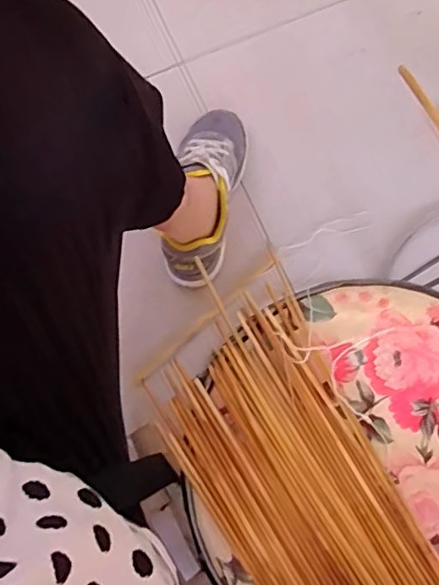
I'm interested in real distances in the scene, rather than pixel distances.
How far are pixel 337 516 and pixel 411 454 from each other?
0.238 feet

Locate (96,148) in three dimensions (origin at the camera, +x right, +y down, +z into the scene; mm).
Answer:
(-89, -105, 400)

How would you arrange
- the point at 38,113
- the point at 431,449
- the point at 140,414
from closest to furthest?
the point at 38,113 → the point at 431,449 → the point at 140,414

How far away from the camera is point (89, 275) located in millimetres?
446

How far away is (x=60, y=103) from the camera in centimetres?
37.1

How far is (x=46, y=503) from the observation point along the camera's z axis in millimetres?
333

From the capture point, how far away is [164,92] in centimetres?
80.7

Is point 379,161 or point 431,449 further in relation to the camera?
point 379,161

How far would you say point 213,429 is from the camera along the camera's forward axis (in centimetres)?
41.8

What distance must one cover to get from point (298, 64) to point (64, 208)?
1.761 feet

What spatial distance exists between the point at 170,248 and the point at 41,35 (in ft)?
1.23

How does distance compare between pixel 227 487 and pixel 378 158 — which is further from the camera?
pixel 378 158

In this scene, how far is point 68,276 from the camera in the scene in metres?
0.44

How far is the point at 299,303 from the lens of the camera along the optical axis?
437mm

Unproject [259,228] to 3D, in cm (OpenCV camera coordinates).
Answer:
(5.8, -9.2, 77.8)

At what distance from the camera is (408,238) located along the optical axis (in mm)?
758

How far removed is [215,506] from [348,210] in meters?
0.49

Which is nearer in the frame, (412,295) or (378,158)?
(412,295)

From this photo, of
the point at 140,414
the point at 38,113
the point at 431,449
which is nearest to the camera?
the point at 38,113

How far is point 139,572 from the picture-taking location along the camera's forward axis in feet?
1.10

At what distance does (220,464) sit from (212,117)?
517 mm

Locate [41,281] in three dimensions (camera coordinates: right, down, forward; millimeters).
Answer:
(-137, -9, 433)

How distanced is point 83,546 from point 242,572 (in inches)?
5.57
